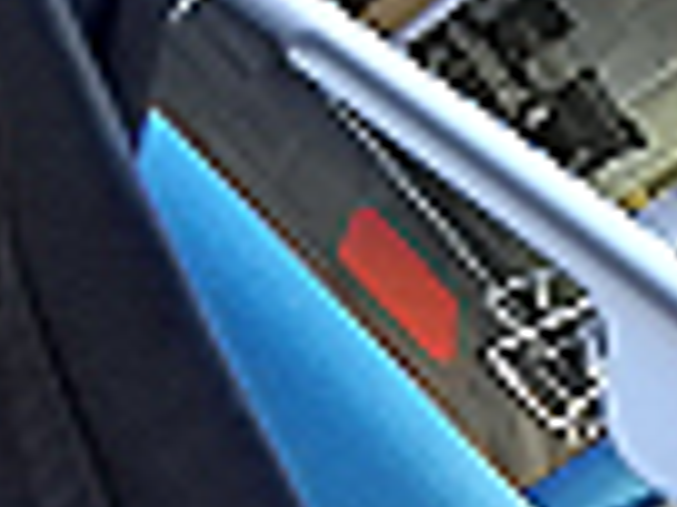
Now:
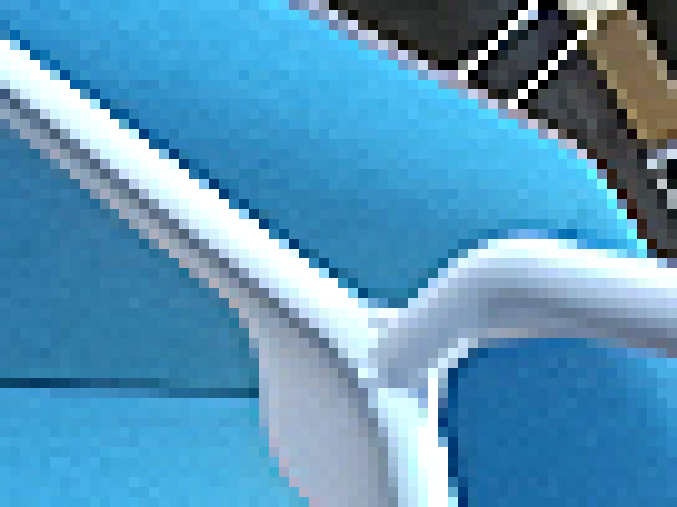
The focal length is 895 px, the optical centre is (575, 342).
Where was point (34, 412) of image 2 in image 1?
out of view
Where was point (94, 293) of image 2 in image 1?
out of view
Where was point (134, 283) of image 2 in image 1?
out of view
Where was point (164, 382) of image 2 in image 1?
out of view
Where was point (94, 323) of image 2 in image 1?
out of view
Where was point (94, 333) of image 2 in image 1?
out of view
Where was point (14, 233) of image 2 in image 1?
out of view
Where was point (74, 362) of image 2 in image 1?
out of view
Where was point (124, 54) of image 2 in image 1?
out of view
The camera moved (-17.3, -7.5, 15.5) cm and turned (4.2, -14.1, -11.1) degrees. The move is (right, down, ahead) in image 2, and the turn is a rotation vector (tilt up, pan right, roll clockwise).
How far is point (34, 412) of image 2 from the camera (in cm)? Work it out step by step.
In image 1: out of view, so can't triangulate
Depth by eye ≈ 64.2 cm
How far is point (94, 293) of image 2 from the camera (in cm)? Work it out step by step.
In image 1: out of view, so can't triangulate
Depth by eye ≈ 59.4 cm
